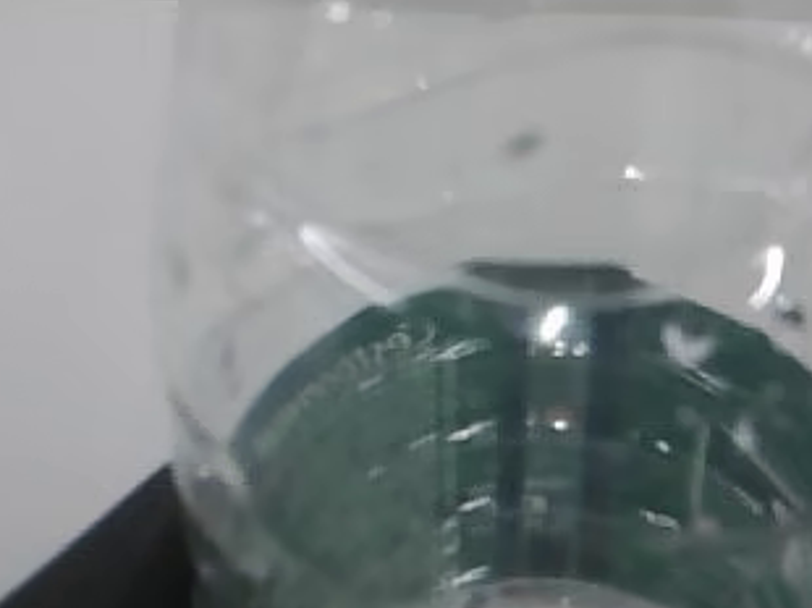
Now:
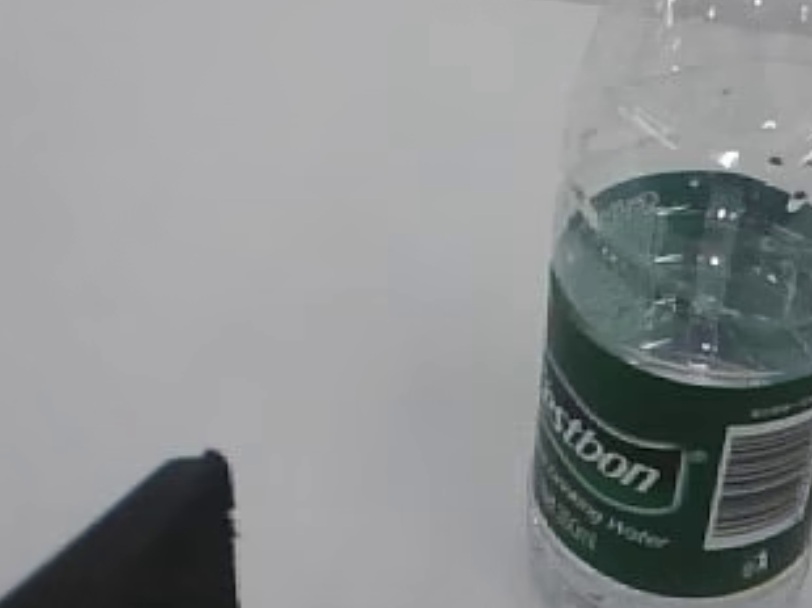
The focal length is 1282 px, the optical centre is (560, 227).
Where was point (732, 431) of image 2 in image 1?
out of view
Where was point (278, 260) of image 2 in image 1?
out of view
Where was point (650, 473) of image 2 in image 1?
out of view
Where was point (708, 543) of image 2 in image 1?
out of view
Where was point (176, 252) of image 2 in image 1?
out of view
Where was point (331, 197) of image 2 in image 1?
out of view
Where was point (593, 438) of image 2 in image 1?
out of view
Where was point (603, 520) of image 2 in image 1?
out of view
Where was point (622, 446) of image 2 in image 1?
out of view
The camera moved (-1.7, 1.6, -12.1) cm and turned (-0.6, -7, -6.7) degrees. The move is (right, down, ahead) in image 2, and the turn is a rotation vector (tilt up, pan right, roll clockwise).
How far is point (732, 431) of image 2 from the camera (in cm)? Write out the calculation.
Same point in image 1: out of view, so can't triangulate
Estimated depth ~ 21.1 cm
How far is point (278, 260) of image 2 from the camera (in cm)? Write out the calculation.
Same point in image 1: out of view, so can't triangulate
Estimated depth ~ 35.5 cm
